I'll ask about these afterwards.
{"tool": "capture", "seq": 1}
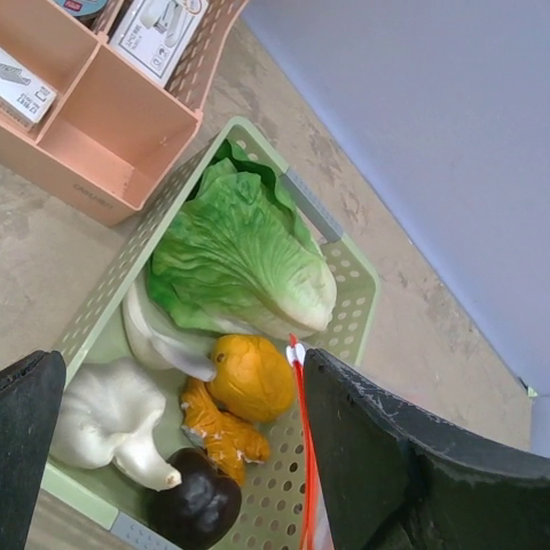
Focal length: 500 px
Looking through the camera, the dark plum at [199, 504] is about thirty-one centimetres away.
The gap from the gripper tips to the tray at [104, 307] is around fourteen centimetres.
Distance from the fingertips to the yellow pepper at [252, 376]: twenty-three centimetres.
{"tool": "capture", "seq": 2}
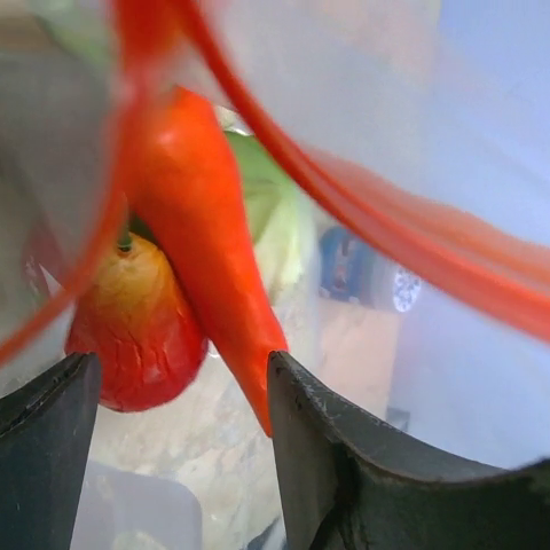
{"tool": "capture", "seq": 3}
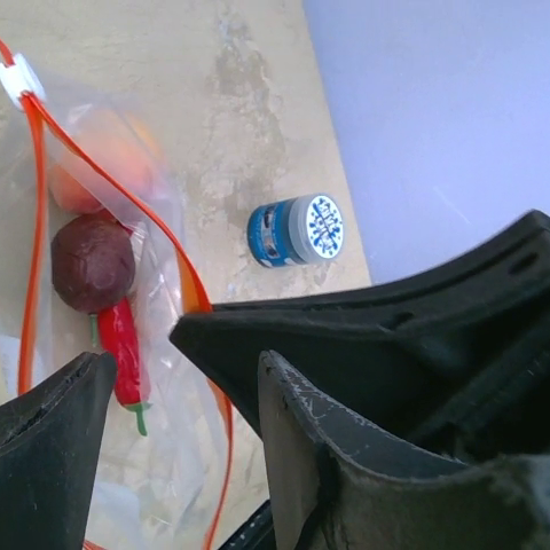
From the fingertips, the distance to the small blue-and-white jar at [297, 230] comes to thirty-one centimetres.
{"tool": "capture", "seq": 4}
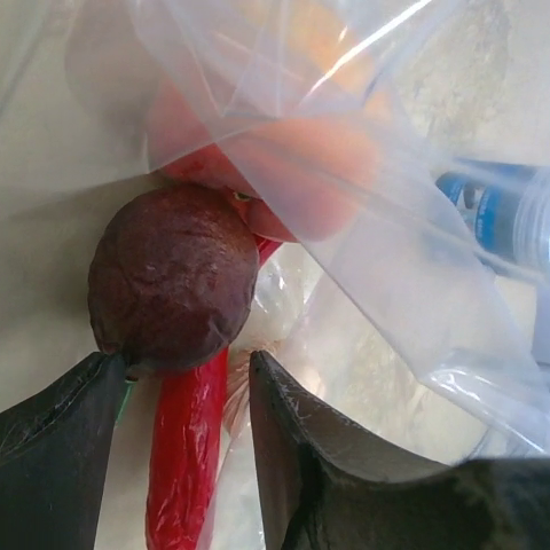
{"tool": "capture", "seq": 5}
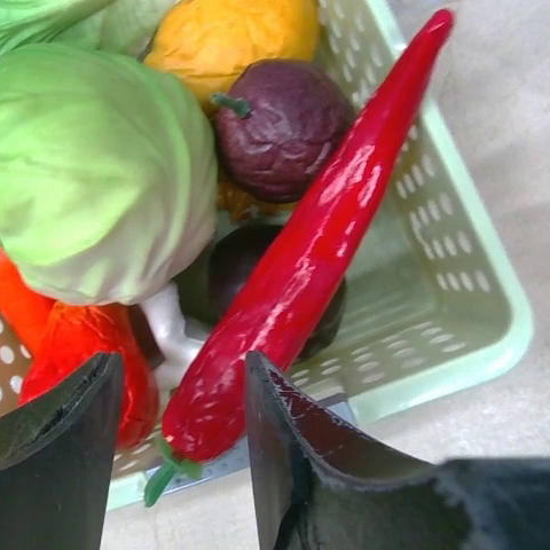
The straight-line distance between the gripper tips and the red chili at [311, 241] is six centimetres.
